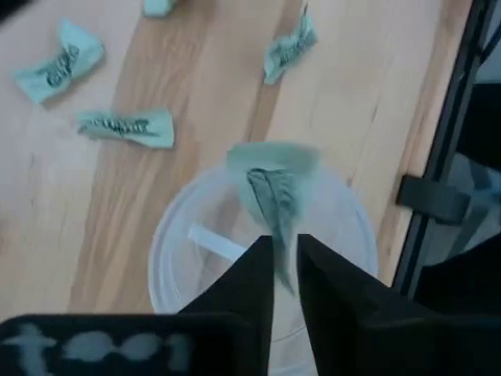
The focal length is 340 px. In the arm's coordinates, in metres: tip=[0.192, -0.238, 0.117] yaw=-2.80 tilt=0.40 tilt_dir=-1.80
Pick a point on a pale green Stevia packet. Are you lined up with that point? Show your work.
Pale green Stevia packet: at (284, 51)
Going straight down, the gripper lands at: (231, 217)
Offset right in the image ≈ 0.037 m
Offset up in the image ≈ 0.117 m
Image right, in the arm's axes = (cos(yaw), sin(yaw)) = (cos(-2.80), sin(-2.80)) = (-0.942, -0.335)
Image up, in the arm's axes = (-sin(yaw), cos(yaw)) = (0.335, -0.942)
Move = offset right × image right + offset up × image up = 0.037 × (-0.942, -0.335) + 0.117 × (0.335, -0.942) = (0.004, -0.123) m
Goal = tip + move = (0.192, -0.238) + (0.004, -0.123) = (0.196, -0.361) m
Distance to move = √(0.004² + (-0.123)²) = 0.123 m
Lined up (within 0.02 m)? 0.123 ≥ 0.02, so no
